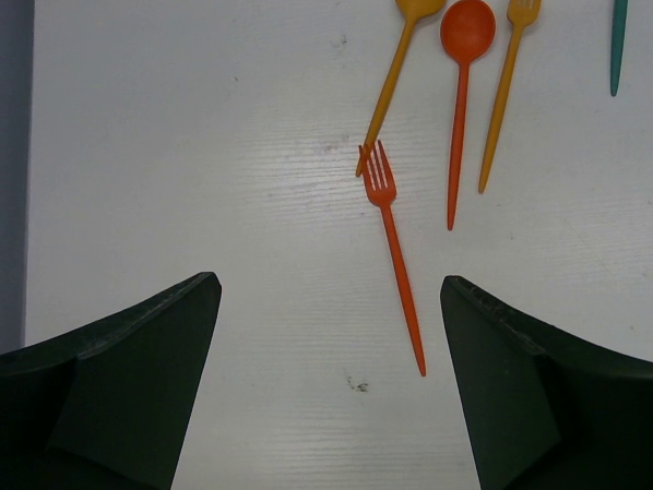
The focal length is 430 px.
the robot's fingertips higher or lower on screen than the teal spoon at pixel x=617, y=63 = Lower
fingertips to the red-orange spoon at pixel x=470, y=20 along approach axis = 24.7 centimetres
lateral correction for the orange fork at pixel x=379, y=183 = Right
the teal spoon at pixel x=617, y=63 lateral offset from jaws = 20.8 centimetres to the right
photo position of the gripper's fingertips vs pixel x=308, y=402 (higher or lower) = Higher
